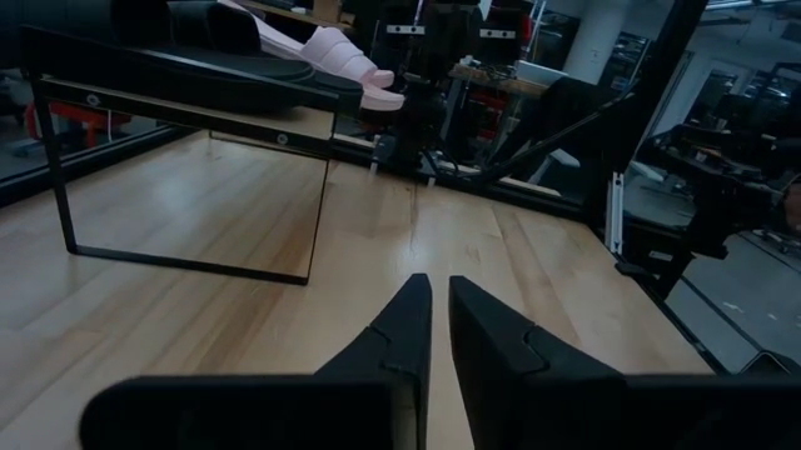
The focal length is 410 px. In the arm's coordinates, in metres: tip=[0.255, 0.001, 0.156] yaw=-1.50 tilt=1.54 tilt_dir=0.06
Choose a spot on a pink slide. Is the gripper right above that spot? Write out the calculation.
Pink slide: pixel (329, 51)
Where the gripper would land: below the image
Offset right in the image ≈ -0.117 m
Offset up in the image ≈ 0.426 m
Image right, in the arm's axes = (cos(yaw), sin(yaw)) = (cos(-1.50), sin(-1.50)) = (0.071, -0.997)
Image up, in the arm's axes = (-sin(yaw), cos(yaw)) = (0.997, 0.071)
Move = offset right × image right + offset up × image up = -0.117 × (0.071, -0.997) + 0.426 × (0.997, 0.071) = (0.416, 0.147) m
Target = tip + move = (0.255, 0.001) + (0.416, 0.147) = (0.671, 0.148) m
Length of the move = √(0.416² + 0.147²) = 0.441 m
Lined up (within 0.02 m)? 0.441 ≥ 0.02, so no
